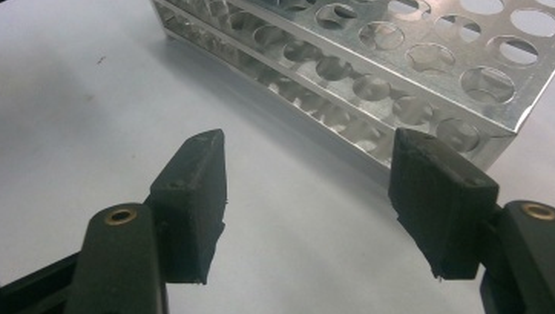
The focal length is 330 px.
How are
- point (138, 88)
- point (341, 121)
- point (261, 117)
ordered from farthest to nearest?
point (138, 88) → point (261, 117) → point (341, 121)

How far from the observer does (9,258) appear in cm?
17.8

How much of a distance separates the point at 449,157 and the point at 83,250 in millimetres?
85

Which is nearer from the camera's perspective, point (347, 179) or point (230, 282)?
point (230, 282)

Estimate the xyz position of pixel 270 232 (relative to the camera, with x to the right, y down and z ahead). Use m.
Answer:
(-0.003, 0.039, 0.174)

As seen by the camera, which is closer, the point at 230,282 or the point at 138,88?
the point at 230,282

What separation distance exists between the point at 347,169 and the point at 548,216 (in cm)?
12.5

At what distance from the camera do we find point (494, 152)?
4.73 inches

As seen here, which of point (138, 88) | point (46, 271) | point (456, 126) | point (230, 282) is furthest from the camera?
point (138, 88)

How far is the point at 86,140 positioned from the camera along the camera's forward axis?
0.717ft

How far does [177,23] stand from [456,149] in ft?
0.693

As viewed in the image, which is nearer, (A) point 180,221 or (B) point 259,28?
(A) point 180,221

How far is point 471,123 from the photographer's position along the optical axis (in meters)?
0.118

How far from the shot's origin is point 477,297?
0.486 ft

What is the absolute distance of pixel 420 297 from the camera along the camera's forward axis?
0.493ft

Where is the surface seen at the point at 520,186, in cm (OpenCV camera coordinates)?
(13.1, 1.6, 17.6)

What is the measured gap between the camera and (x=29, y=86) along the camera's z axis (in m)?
0.251

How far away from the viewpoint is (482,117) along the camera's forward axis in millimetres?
114

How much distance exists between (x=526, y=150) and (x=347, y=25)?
0.131m

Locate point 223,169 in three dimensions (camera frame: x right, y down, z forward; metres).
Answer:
(-0.017, 0.004, 0.103)

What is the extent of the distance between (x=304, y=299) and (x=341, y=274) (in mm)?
21

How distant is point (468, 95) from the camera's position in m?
0.121

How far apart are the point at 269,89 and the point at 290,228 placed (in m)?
0.088
